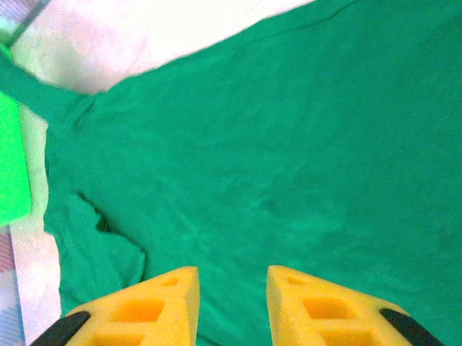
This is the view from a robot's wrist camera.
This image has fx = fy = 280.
Along the tool axis, the green t-shirt at 253,158 sits beyond the tool tip by 12.4cm.
Lining my fingers up with the green t-shirt at 253,158 takes a sideways move of 1.6cm right.
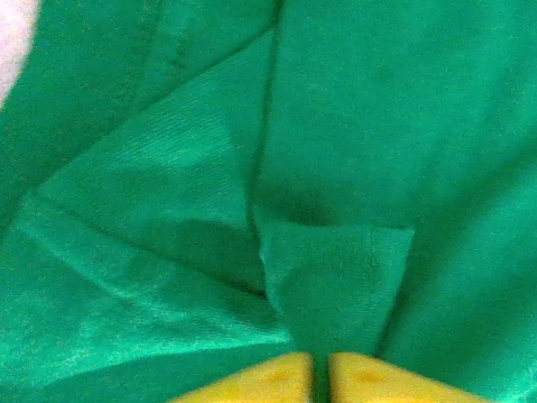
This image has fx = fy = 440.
Along the tool axis, the dark green shirt at 471,107 sits beyond the tool tip by 5.3cm.
Lining my fingers up with the dark green shirt at 471,107 takes a sideways move of 4.2cm right.
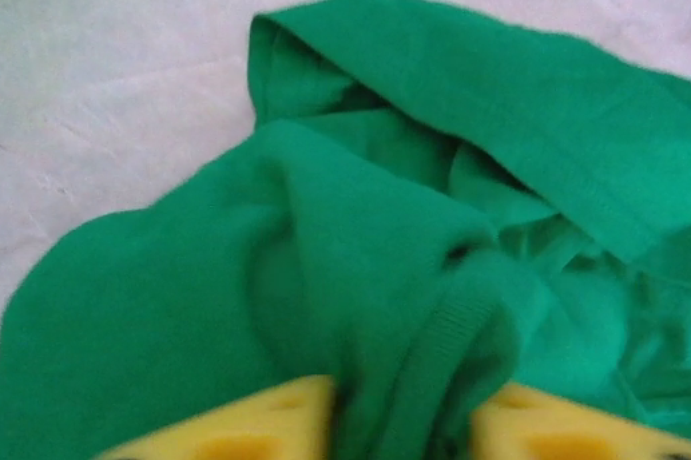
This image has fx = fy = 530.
Lining my fingers up with the green cloth at 416,417 takes a sideways move of 0.2cm right.
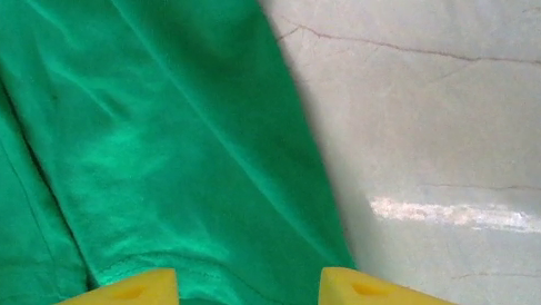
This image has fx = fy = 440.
Lining my fingers up with the dark green t-shirt at 112,80 takes a sideways move of 4.6cm left.
